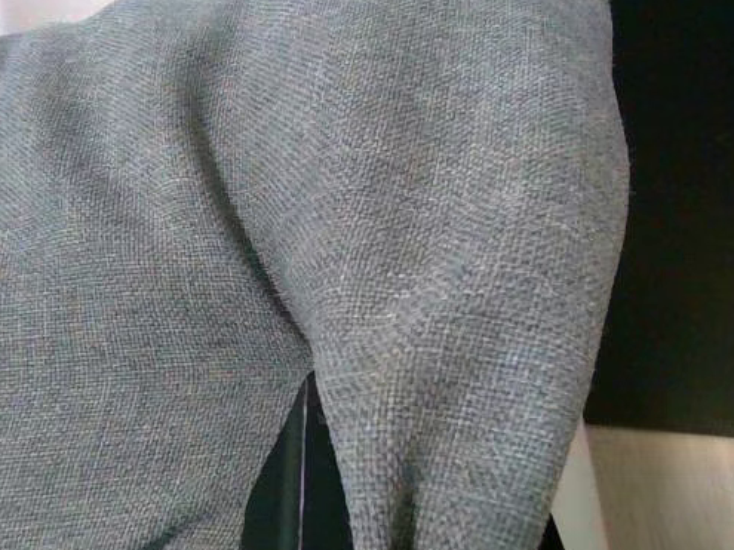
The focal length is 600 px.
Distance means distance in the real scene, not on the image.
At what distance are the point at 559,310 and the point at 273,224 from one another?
48mm

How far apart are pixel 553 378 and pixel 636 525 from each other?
31.06 inches

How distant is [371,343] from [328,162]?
0.031m

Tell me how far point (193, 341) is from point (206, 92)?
0.046 m

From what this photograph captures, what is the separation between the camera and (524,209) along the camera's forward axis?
7.5cm

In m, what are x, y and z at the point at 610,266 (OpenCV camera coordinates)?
(0.031, -0.001, 0.078)

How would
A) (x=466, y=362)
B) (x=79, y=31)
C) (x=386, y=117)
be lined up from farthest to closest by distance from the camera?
(x=79, y=31) → (x=386, y=117) → (x=466, y=362)

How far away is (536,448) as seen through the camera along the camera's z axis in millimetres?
64

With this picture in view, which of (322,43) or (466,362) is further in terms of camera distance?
(322,43)

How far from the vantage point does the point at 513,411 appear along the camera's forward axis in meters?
0.065

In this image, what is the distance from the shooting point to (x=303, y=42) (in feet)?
0.331

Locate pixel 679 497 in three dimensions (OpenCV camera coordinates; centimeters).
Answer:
(38.5, 27.5, 75.7)

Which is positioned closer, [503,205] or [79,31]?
[503,205]

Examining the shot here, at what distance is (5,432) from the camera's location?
3.67 inches

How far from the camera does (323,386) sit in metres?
0.075

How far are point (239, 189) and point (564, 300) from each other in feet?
0.195

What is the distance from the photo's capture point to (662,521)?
73.6 cm

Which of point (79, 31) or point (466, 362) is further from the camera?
point (79, 31)

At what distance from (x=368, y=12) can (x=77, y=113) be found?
0.059 m

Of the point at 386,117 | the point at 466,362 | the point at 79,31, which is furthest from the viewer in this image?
the point at 79,31

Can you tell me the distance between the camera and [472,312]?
69 mm

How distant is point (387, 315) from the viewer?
73mm

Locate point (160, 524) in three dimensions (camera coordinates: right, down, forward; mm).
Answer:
(-32, 39, 91)
